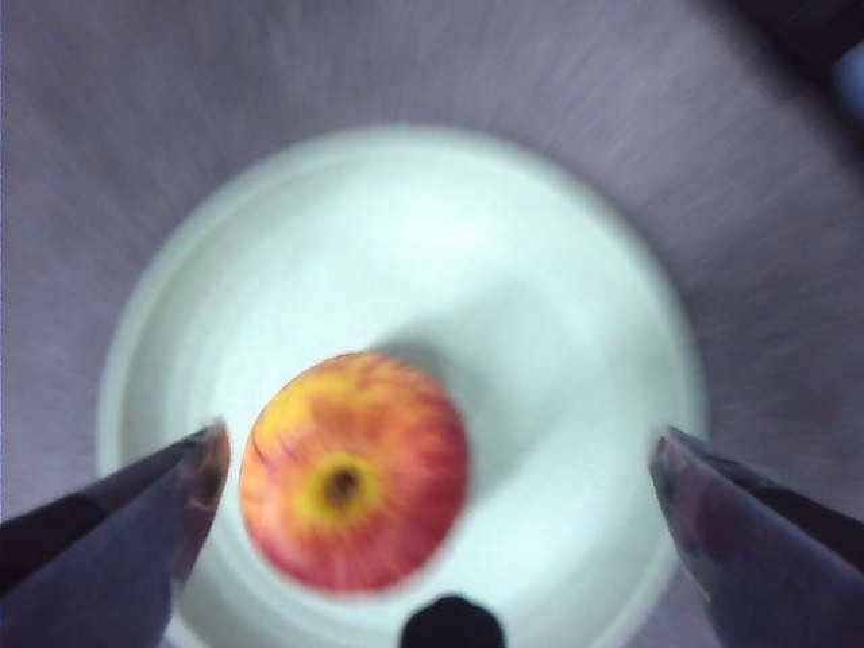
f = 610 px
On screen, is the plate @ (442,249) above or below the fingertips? In the image, the plate @ (442,249) is above the fingertips.
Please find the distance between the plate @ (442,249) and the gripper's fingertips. 10.4 cm away.
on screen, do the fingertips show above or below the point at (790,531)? In the 2D image, the fingertips are above the point at (790,531).
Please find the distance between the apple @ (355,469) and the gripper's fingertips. 3.2 cm away.
